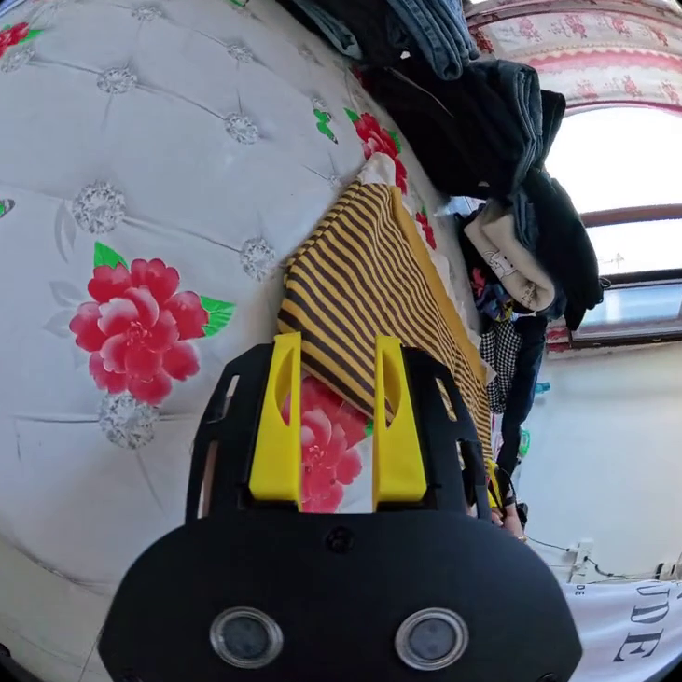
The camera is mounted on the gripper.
Is the separation between the striped long sleeve at [370, 292] and the camera under 50 centimetres? -> yes
Is the separation between point [389, 155] and the camera under 20 centimetres? -> no
Is the separation between point [162, 510] and the camera under 23 centimetres? -> yes
Is the separation between point [445, 192] and the camera under 32 centimetres? -> no
Is the separation between point [341, 504] and the camera under 10 centimetres? -> no
